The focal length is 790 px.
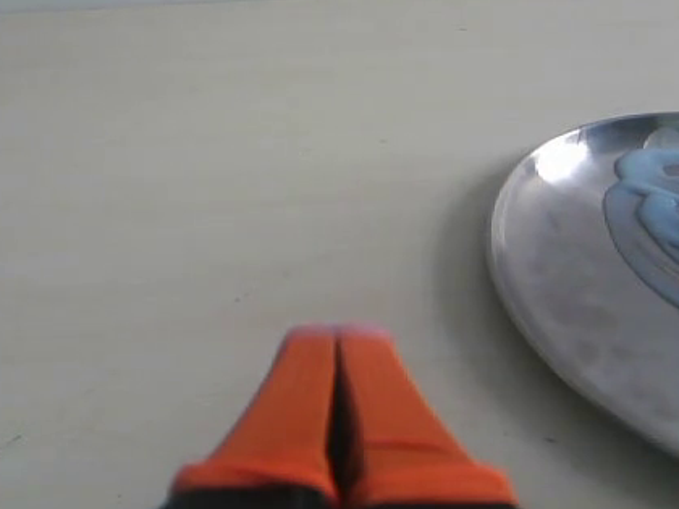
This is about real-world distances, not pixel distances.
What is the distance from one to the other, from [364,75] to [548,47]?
0.134 metres

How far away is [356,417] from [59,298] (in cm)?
30.3

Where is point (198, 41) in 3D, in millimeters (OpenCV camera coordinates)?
(-103, -155, 566)

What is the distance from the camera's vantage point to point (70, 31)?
1.907ft

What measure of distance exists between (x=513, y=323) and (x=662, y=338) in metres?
0.060

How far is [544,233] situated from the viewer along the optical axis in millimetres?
390

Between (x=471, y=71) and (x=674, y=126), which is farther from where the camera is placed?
(x=471, y=71)

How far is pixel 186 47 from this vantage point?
55.8cm

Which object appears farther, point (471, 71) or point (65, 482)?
point (471, 71)

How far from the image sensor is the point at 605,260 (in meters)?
0.376

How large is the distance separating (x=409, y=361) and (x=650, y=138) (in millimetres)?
210

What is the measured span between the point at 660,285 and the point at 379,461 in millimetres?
312

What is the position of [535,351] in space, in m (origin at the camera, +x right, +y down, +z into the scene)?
(0.082, 0.040, 0.341)

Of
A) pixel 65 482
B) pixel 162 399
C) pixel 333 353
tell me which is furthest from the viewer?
pixel 162 399

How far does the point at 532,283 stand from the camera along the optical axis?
0.363 meters

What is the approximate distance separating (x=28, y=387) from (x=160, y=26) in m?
0.340

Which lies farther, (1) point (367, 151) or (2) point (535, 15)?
(2) point (535, 15)

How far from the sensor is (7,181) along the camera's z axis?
0.437 m

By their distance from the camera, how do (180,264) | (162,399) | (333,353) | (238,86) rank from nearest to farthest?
(333,353), (162,399), (180,264), (238,86)

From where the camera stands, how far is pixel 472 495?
0.079 meters

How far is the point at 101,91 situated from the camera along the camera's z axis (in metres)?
0.514

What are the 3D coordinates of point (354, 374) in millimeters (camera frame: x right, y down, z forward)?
(2, 15, 103)

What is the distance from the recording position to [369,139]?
0.465 meters
